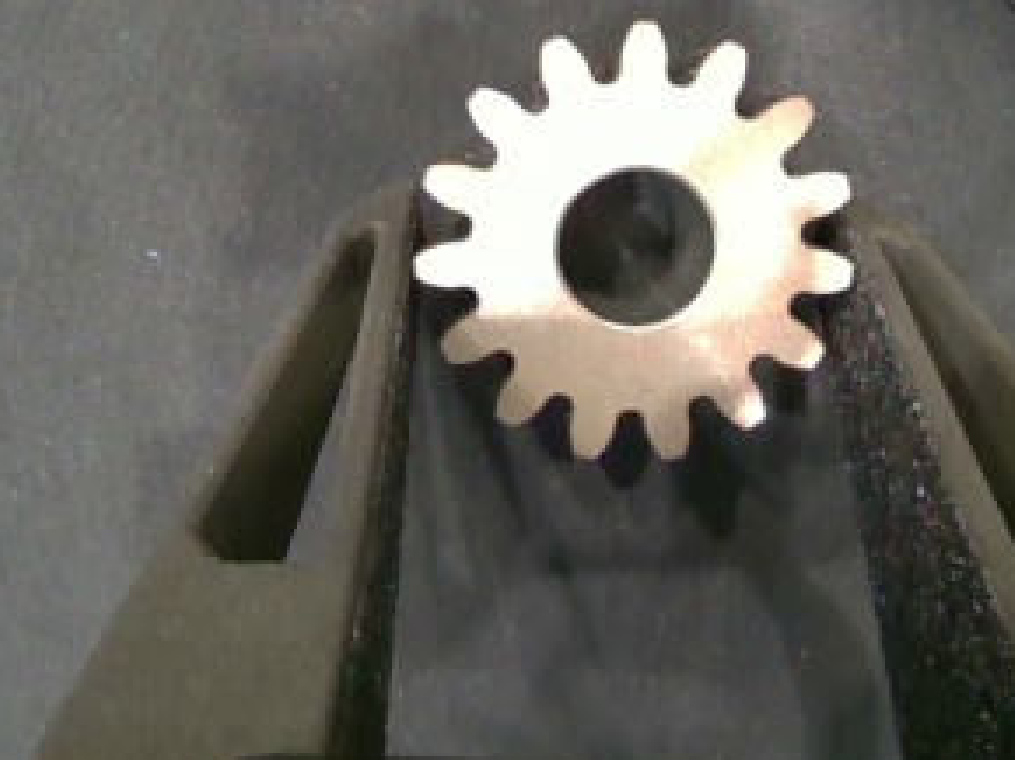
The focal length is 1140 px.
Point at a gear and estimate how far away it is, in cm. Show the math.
Location: (635, 127)
Edges: (635, 26), (635, 411)
Apparent size = 411 − 26 = 385 px
Physical size ≈ 3.7 cm
Distance from the camera = focal length × physical size ÷ apparent size = 1140 × 3.7 ÷ 385 = 11.0 cm
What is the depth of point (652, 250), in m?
0.127
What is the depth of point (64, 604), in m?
0.135
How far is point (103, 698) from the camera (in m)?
0.067
